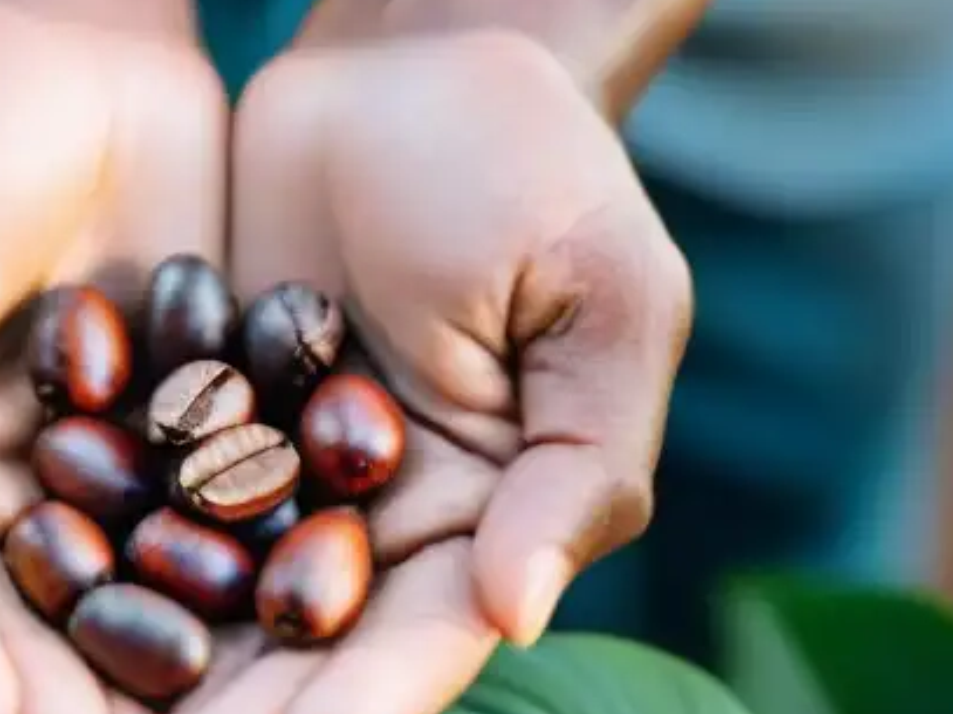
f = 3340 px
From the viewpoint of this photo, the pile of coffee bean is 0.692 m away.
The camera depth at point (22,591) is 0.652 m.
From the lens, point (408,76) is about 0.699 m away.
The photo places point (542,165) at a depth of 0.662 m.
